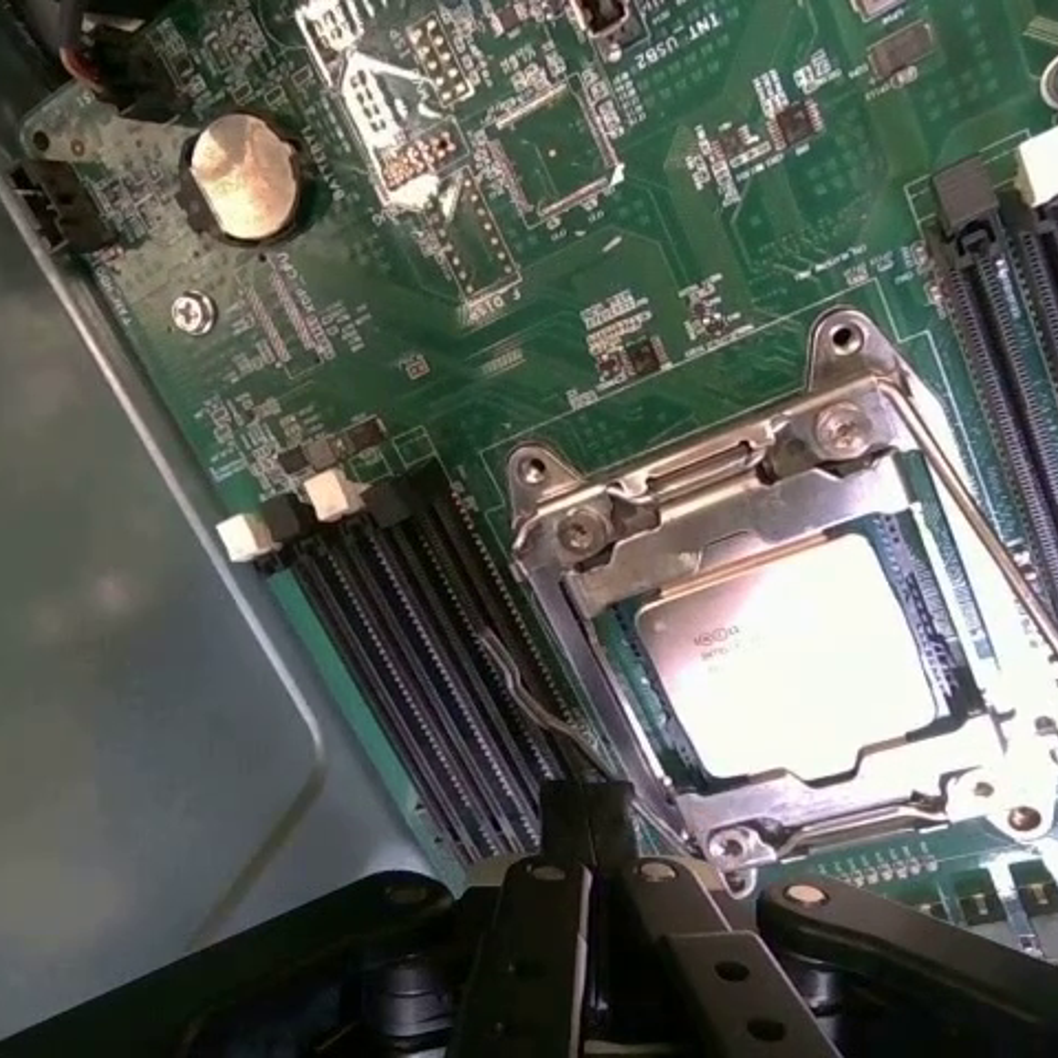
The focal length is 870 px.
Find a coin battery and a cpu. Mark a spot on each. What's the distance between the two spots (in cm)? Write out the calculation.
Coin battery: pixel (245, 177), depth ~ 14.5 cm
Cpu: pixel (799, 664), depth ~ 14.9 cm
Offset across the image ~ 12.5 cm
Depth offset = 14.9 - 14.5 = 0.4 cm
Distance = sqrt(offset across the image**2 + depth offset**2) = sqrt(12.5**2 + 0.4**2) = 12.5 cm
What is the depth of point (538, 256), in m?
0.144
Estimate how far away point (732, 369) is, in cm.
14.2
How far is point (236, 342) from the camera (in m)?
0.162
